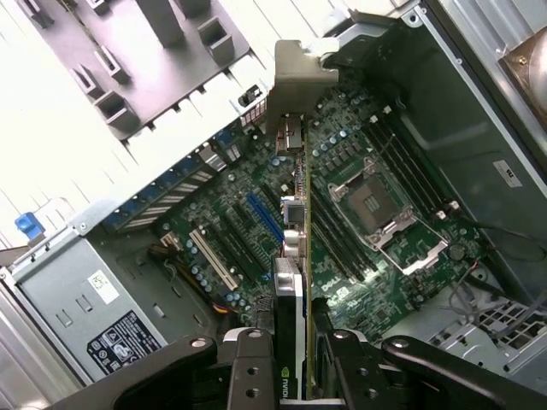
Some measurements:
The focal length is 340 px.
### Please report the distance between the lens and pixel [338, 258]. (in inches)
16.4 in

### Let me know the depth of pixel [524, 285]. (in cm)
41.8 cm

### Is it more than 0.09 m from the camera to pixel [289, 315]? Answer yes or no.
yes

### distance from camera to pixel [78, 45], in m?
0.417 m

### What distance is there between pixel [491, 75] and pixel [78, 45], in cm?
45.7 cm

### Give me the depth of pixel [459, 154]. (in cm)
36.1 cm

